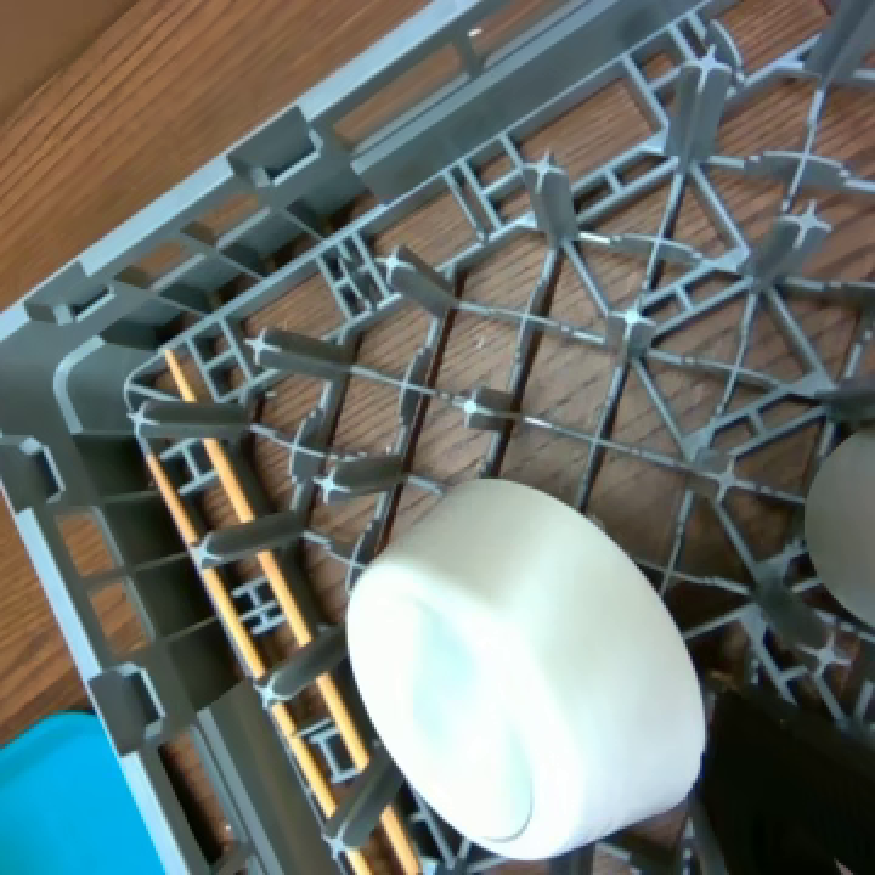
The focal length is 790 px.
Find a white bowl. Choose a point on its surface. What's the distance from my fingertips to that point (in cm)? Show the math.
Where the fingertips would meet: pixel (326, 724), depth ≈ 9.5 cm
White bowl: pixel (521, 664), depth ≈ 20.4 cm
Forward = object depth - fingertip depth = 20.4 - 9.5 = 10.9 cm
Right of the fingertips ≈ 5.0 cm
Down from the fingertips ≈ 2.5 cm
Straight-line distance = √(forward² + right² + down²) = √(10.9² + 5.0² + 2.5²) = 12.2 cm
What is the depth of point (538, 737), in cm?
20.4
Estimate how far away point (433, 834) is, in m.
0.320
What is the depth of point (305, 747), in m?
0.335
